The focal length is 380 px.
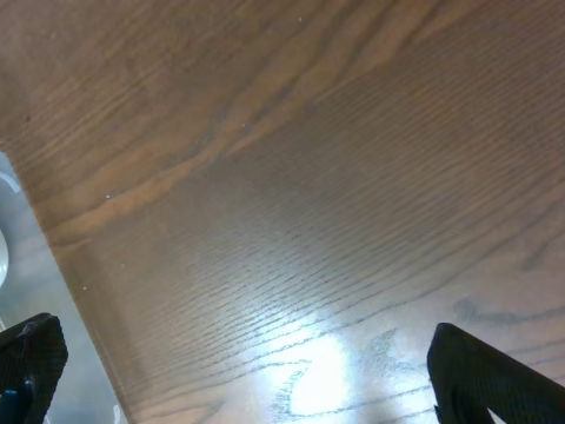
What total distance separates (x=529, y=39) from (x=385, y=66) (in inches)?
3.51

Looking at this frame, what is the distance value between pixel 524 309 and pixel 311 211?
0.169m

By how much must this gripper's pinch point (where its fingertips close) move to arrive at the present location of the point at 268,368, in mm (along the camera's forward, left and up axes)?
(227, 1, -97)

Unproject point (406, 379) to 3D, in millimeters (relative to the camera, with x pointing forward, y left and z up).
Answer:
(314, -97, -133)

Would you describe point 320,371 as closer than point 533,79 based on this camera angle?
No

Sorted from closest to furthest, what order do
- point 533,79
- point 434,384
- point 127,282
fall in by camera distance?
point 434,384 → point 533,79 → point 127,282

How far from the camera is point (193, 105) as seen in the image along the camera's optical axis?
28.5cm

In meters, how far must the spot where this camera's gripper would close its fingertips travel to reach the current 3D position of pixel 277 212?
0.205

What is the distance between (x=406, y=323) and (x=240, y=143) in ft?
0.616

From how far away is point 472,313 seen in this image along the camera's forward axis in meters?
0.300

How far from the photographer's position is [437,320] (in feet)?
0.993

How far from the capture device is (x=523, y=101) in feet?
0.885

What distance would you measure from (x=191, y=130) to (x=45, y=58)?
0.441 ft

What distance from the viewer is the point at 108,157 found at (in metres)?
0.298

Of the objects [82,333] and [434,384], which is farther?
[82,333]

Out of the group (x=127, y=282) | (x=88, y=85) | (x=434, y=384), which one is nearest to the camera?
(x=434, y=384)

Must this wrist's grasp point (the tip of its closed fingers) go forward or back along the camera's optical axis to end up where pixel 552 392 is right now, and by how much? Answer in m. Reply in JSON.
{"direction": "back", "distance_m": 0.029}

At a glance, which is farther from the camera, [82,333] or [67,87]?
[82,333]

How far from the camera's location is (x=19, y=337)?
0.078m

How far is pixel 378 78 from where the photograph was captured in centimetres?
27.3

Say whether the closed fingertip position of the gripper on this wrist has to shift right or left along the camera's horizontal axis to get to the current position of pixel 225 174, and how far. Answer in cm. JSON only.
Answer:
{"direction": "left", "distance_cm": 3.4}

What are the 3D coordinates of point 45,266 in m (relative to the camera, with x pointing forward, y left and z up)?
(0.316, 0.210, -0.048)

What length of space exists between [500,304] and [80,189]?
340mm

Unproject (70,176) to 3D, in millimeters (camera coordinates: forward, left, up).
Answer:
(303, 179, 30)

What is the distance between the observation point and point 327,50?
27.2 cm

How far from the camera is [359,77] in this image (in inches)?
10.79

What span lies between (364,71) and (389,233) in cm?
11.8
